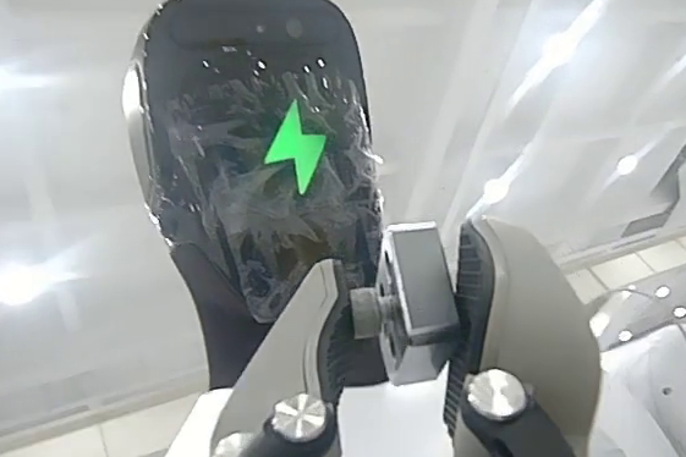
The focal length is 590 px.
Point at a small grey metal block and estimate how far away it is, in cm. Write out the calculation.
Location: (421, 313)
Endpoints: (403, 224), (425, 380)
Span in pixels = √((425 - 403)² + (380 - 224)²) = 158 px
Physical span ≈ 3.3 cm
Depth = focal length × physical span / span in pixels = 590 × 3.3 / 158 = 12.3 cm
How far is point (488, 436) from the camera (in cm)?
8.5
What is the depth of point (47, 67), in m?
3.420
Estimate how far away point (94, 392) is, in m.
5.236
